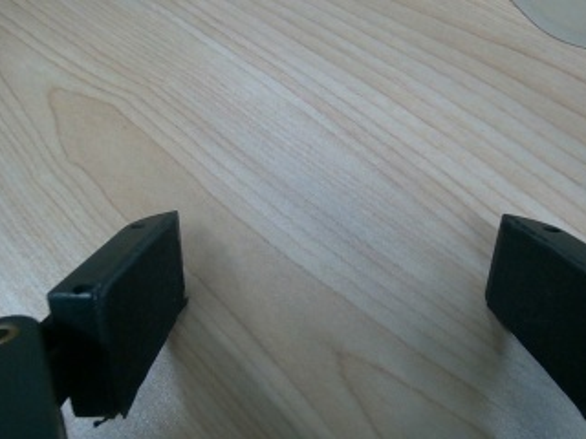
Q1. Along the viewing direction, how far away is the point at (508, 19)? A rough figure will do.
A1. Its depth is about 15 cm.

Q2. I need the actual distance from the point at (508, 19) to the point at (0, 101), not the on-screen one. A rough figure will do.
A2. The distance is about 19 cm.

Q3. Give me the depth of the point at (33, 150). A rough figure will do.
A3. I'd estimate 13 cm.

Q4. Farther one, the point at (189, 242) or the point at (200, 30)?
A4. It's the point at (200, 30).

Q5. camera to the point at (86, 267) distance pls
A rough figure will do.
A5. About 7 cm.

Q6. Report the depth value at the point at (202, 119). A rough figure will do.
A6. Estimated at 13 cm.

